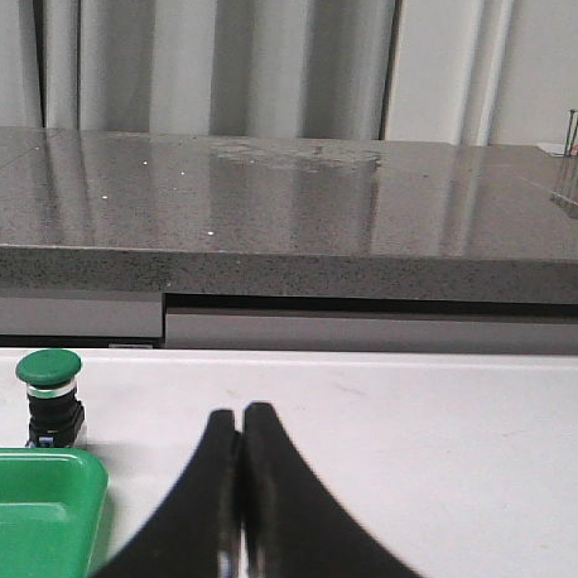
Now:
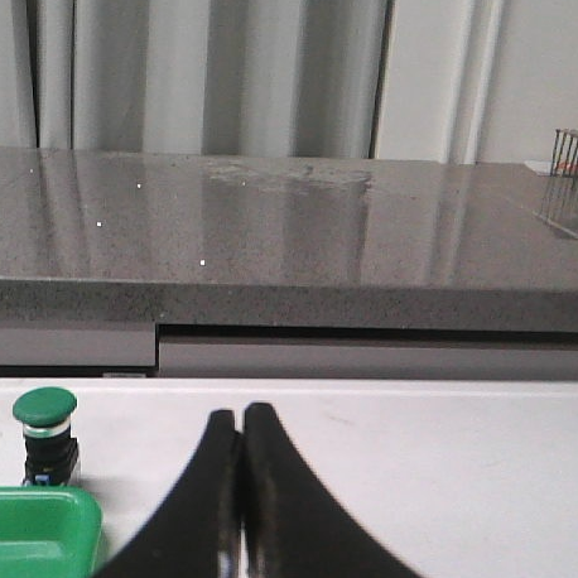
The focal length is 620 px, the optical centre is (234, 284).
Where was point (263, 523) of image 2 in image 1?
on the gripper
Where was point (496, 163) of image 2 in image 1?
[509, 145]
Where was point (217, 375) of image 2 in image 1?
[225, 347]
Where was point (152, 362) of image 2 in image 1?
[158, 333]
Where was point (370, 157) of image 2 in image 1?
[380, 138]
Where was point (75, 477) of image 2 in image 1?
[80, 440]
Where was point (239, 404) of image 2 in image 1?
[247, 375]
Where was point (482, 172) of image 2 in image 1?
[495, 153]
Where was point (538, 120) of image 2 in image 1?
[551, 102]
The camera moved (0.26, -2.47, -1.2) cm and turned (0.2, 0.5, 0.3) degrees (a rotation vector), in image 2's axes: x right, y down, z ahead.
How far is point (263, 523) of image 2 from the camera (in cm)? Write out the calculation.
Same point in image 1: it moves with the camera, so can't triangulate
Depth by eye ≈ 7.7 cm
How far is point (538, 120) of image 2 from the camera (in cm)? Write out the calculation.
Same point in image 1: (551, 102)
Lens distortion: small
Without the rotation = (551, 102) rotated by (-0.2, -0.5, -0.3) degrees = (543, 104)
Disparity in y = 104 - 120 = -16 px
Pixels from centre = 104 - 284 = -180 px
Depth = (focal length · move down - pixels from centre · move ahead) / disparity = (620 · (-2.47) - (-180) · (-1.2)) / (-16) = (-1531.4 - 216) / (-16) = -1747.4 / (-16) = 109.2 cm
